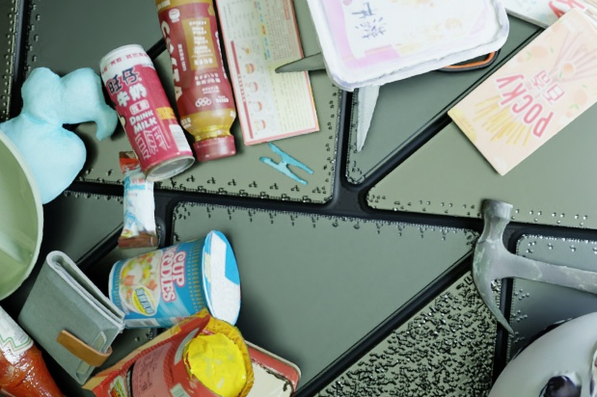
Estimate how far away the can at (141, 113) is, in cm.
89.7
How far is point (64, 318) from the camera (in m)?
0.869
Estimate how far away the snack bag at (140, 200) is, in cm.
91.2
